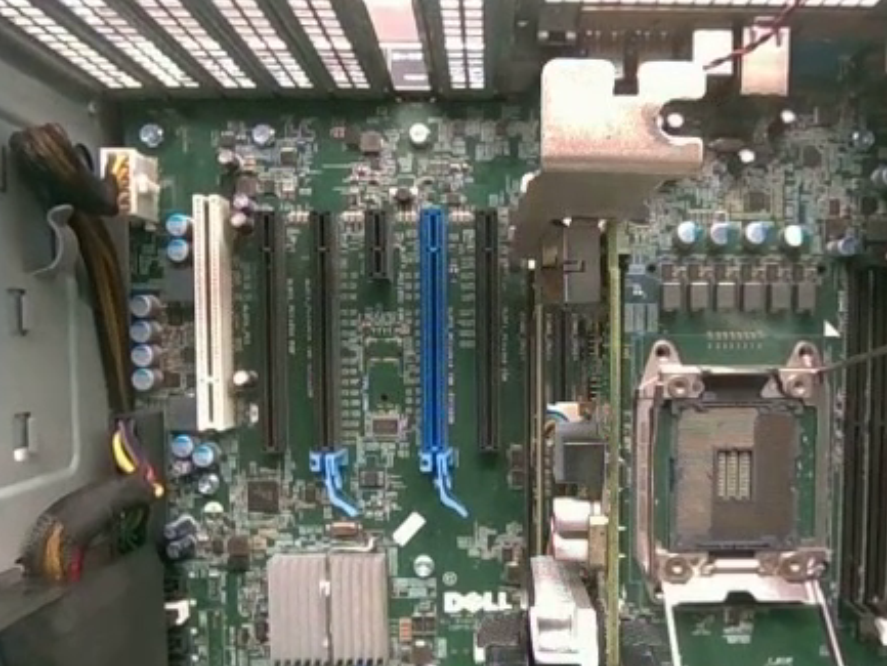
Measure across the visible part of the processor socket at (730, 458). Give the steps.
Real size ≈ 8.7 cm
Edges: (730, 367), (730, 595)
Apparent size = 595 − 367 = 228 px
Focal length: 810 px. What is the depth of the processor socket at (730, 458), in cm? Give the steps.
Depth = focal length × real size / apparent size = 810 × 8.7 / 228 = 30.9 cm
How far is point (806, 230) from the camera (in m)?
0.310
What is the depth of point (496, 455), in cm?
31.1
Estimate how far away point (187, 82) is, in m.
0.282
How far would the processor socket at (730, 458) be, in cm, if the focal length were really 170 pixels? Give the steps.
Depth = focal length × real size / apparent size = 170 × 8.7 / 228 = 6.5 cm
